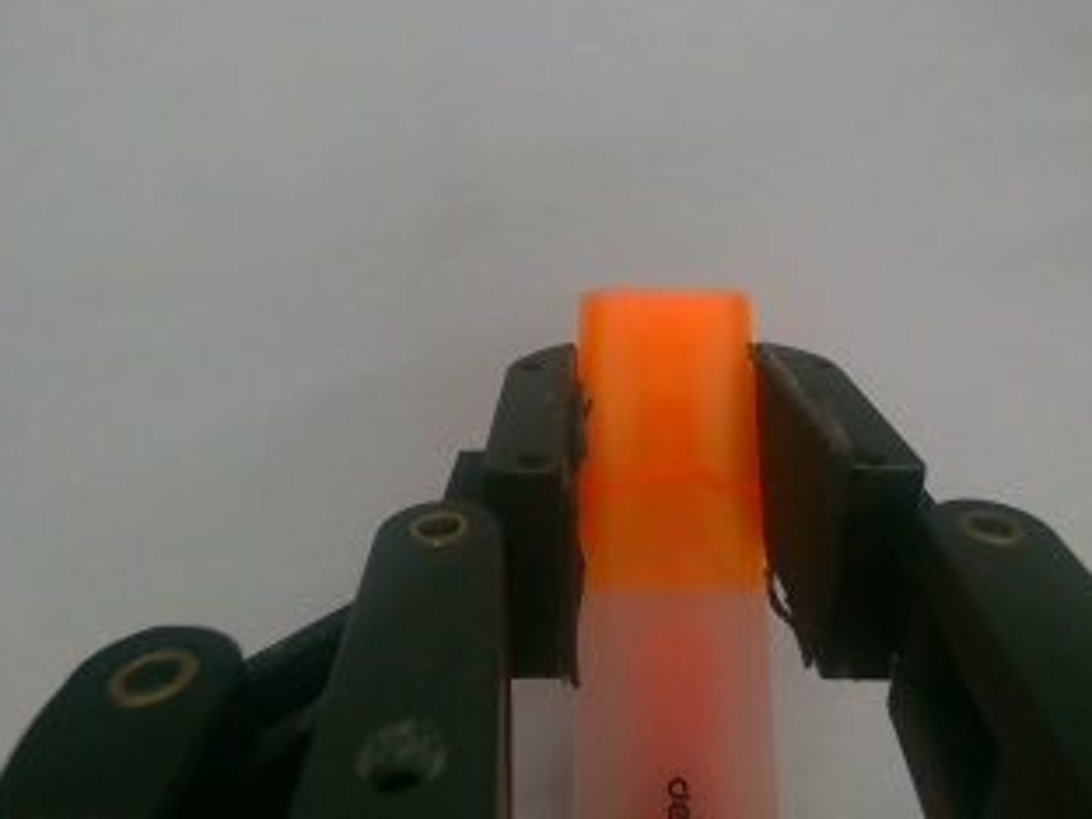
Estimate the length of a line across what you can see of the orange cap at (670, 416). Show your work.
Physical size ≈ 4.0 cm
Edges: (670, 292), (670, 586)
Size in the image = 586 - 292 = 294 px
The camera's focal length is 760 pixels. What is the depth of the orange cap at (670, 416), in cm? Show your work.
Depth = focal length · physical size / size in the image = 760 · 4.0 / 294 = 10.3 cm
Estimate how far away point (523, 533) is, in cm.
8.0
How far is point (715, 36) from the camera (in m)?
0.192
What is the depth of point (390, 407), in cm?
14.1
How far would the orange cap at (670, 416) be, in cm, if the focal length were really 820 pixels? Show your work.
Depth = focal length · physical size / size in the image = 820 · 4.0 / 294 = 11.2 cm
